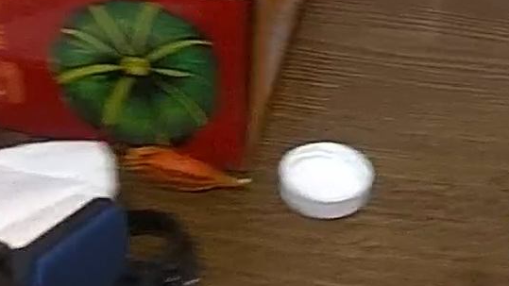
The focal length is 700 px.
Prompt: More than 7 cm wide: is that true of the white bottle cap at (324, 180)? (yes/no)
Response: No

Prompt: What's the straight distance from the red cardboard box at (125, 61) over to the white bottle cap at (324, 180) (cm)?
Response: 7.5

